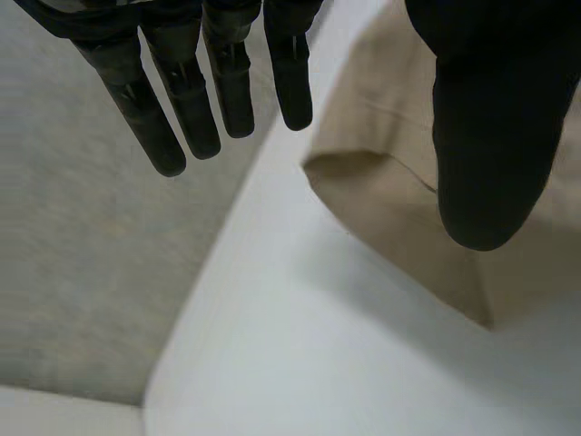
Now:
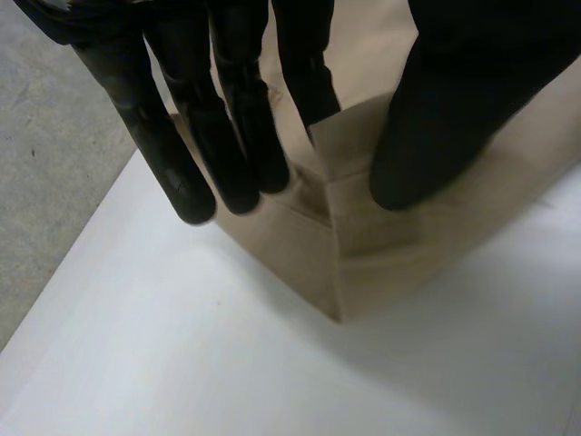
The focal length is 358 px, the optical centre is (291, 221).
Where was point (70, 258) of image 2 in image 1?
[211, 263]
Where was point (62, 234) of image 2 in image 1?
[202, 244]
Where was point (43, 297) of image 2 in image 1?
[194, 296]
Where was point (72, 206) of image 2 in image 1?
[208, 219]
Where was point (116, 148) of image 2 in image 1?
[237, 165]
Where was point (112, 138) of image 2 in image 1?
[233, 157]
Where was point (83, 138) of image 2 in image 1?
[212, 161]
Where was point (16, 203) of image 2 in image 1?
[169, 221]
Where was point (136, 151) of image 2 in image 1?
[253, 166]
